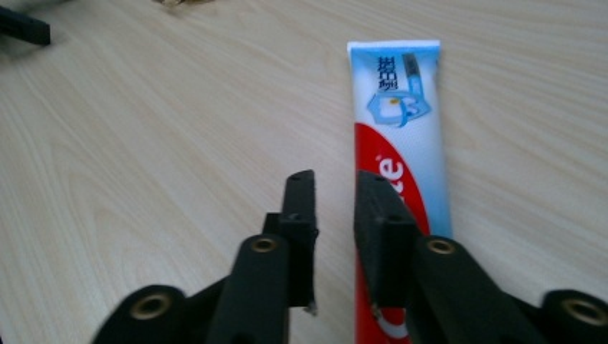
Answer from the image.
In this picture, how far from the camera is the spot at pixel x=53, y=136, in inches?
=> 9.1 inches.
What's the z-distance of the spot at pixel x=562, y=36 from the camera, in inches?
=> 7.7 inches.
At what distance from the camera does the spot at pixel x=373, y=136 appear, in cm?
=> 15.7 centimeters.
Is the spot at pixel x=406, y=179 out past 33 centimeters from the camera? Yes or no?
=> No.
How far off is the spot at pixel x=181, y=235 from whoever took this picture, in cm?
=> 17.0 centimeters.
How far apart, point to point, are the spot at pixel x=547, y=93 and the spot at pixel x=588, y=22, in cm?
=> 6.9 centimeters.
